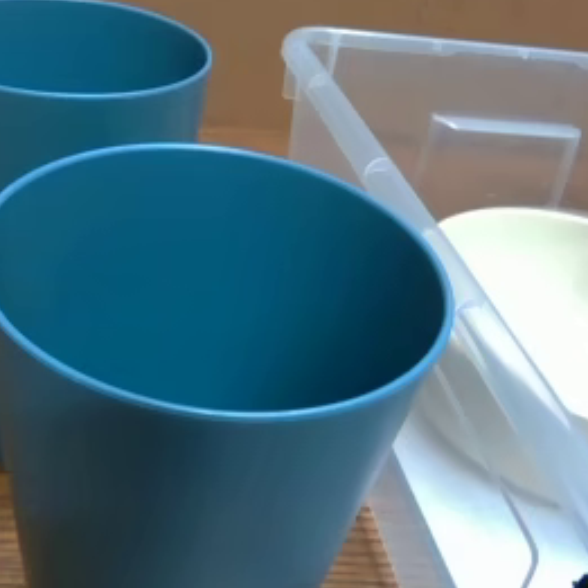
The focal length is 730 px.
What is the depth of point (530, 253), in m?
0.391
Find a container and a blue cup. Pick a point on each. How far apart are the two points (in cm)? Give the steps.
Container: pixel (465, 125), depth ≈ 40.4 cm
Blue cup: pixel (215, 300), depth ≈ 19.8 cm
Difference in the image plane ≈ 17.6 cm
Depth difference = 40.4 - 19.8 = 20.6 cm
Total distance = √(difference in the image plane² + depth difference²) = √(17.6² + 20.6²) = 27.1 cm
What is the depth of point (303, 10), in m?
0.555
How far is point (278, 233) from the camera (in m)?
0.186
